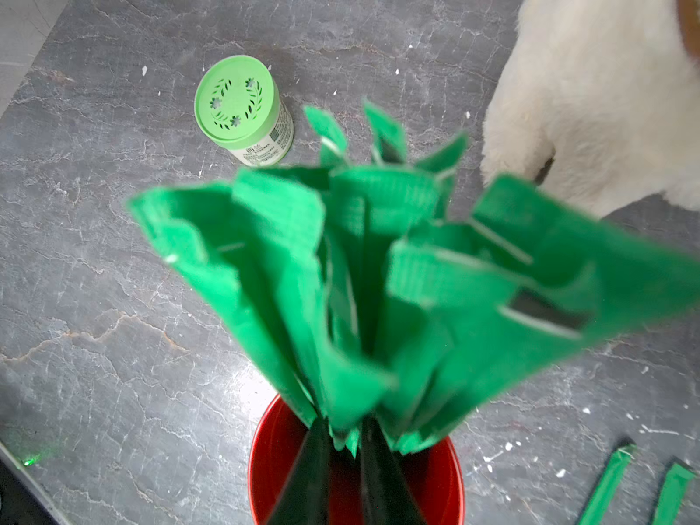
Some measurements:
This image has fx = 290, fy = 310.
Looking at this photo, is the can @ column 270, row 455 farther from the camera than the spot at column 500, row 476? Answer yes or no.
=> No
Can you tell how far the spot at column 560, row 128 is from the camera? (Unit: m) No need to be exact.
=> Looks like 0.17m.
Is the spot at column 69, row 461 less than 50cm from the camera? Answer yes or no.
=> Yes
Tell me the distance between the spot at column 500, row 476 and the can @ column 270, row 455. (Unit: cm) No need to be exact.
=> Just about 18cm.
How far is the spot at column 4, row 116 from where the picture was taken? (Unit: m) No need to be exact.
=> Approximately 0.34m.
